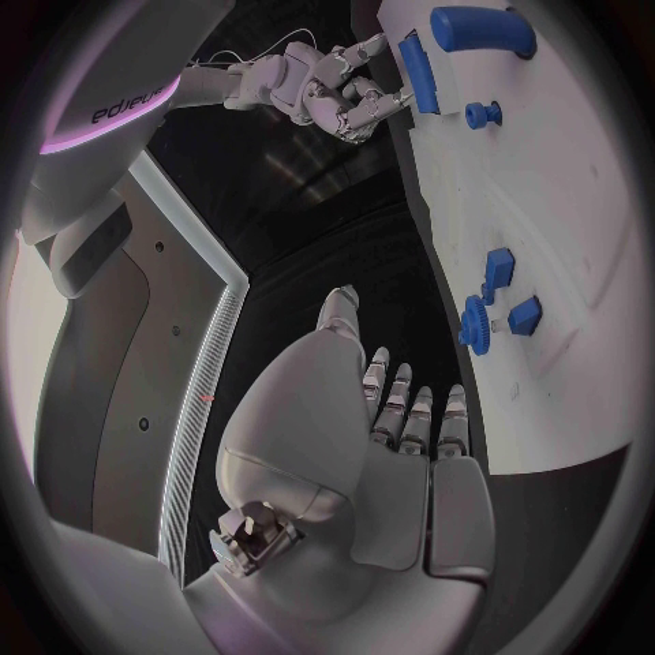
<question>How far is the spot at (188, 412) from me, looking through this camera?</question>
<answer>The z-distance from the camera to the spot at (188, 412) is 105.4 cm.</answer>
<question>What's the depth of the spot at (187, 171) in this frame?</question>
<answer>The camera's distance to the spot at (187, 171) comes out to 103.3 cm.</answer>
<question>Distance between the spot at (242, 216) and the spot at (187, 171) please</question>
<answer>The spot at (242, 216) and the spot at (187, 171) sit about 59.9 cm from each other.</answer>
